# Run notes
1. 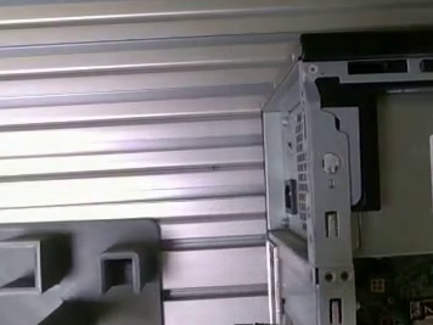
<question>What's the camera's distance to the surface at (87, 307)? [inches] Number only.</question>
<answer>14.5</answer>
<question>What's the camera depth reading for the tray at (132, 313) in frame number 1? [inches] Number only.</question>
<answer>14.5</answer>
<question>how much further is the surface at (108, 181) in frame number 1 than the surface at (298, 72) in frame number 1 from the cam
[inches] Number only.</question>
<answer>5.6</answer>
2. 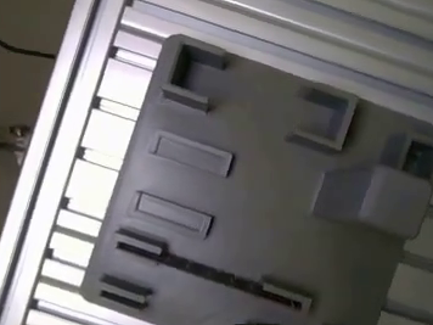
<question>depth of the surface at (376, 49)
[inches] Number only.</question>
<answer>14.4</answer>
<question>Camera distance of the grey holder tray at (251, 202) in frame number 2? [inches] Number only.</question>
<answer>13.8</answer>
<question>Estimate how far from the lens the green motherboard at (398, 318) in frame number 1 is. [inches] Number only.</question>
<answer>14.2</answer>
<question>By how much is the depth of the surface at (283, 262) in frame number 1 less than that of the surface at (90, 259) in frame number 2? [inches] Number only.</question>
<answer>2.2</answer>
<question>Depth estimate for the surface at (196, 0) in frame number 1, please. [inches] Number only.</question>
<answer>15.1</answer>
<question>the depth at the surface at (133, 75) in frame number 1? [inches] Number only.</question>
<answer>15.0</answer>
